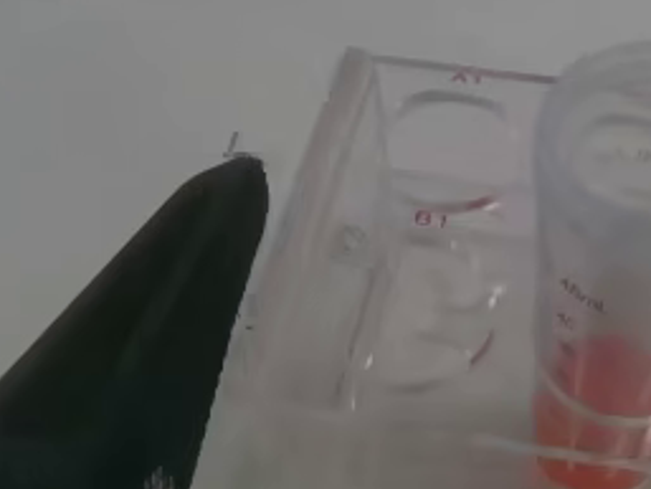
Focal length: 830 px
Is the spot at pixel (505, 447) farther from the camera than the spot at pixel (452, 115)? (Y/N) Answer: N
Find the distance between the spot at pixel (241, 264) and the camera. Reply in plain English. Answer: The spot at pixel (241, 264) lies at roughly 11.5 centimetres from the camera.
Depth comparison between the spot at pixel (497, 165) and the spot at pixel (153, 79): which is farther? Reply in plain English. Answer: Of the spot at pixel (497, 165) and the spot at pixel (153, 79), the more distant from the viewpoint is the spot at pixel (153, 79).
The spot at pixel (201, 345) closer than 5 centimetres to the lens? (Y/N) Answer: N
Tell me the distance between the camera and the spot at pixel (523, 120). Reply in plain English. Answer: Relative to the camera, the spot at pixel (523, 120) sits at a depth of 25.7 centimetres.
